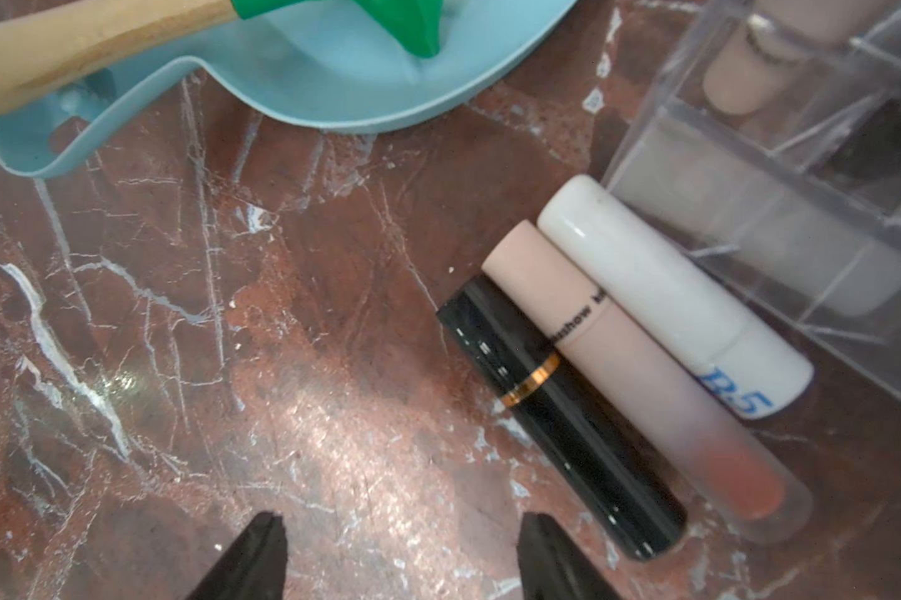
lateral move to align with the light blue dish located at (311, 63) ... 3.3 cm left
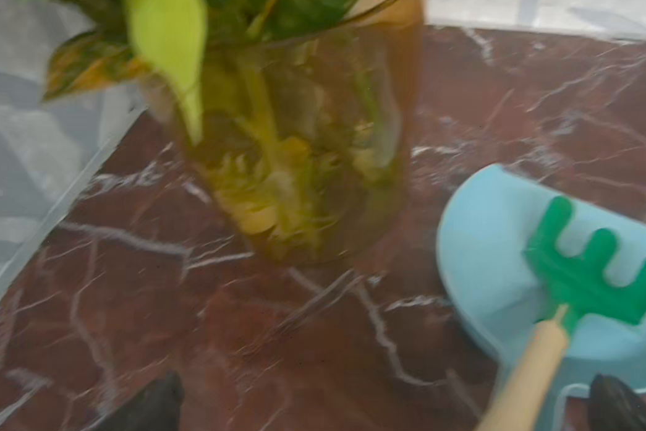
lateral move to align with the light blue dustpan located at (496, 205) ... 8.2 cm right
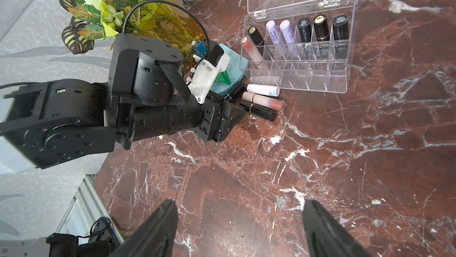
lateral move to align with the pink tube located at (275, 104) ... 6.6 cm right
